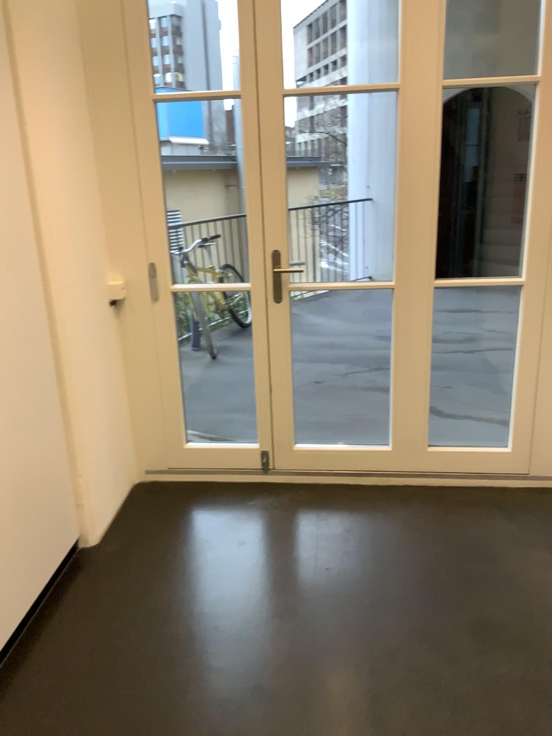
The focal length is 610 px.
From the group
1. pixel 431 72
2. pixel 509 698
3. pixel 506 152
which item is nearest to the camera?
pixel 509 698

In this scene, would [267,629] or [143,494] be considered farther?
[143,494]

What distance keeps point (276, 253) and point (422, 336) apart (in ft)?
2.44

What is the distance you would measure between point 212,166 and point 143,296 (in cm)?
199

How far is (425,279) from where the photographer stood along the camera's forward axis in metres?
2.63

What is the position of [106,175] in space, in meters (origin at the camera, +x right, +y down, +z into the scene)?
(-0.71, -0.78, 2.60)

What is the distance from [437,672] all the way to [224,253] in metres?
3.31

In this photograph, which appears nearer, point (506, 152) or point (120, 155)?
point (120, 155)

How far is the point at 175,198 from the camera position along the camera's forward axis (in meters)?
4.30

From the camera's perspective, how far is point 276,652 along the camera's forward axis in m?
1.89

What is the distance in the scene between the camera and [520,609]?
2041 mm

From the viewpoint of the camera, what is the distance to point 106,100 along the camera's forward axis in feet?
8.22

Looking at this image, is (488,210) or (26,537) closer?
(26,537)

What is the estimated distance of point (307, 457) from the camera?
2.89 m

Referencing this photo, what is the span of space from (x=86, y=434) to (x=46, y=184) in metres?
0.96

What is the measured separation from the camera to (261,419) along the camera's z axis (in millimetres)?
2863

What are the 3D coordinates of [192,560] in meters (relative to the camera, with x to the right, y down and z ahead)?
(-0.32, 0.77, 2.36)

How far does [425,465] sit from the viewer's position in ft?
9.33

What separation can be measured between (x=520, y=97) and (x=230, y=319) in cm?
243

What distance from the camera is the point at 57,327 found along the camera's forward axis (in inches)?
87.3

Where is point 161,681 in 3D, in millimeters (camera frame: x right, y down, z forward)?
(-335, 945, 1807)

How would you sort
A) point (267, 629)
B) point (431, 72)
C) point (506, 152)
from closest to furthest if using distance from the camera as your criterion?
1. point (267, 629)
2. point (431, 72)
3. point (506, 152)

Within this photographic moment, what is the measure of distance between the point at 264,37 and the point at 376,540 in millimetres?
2026
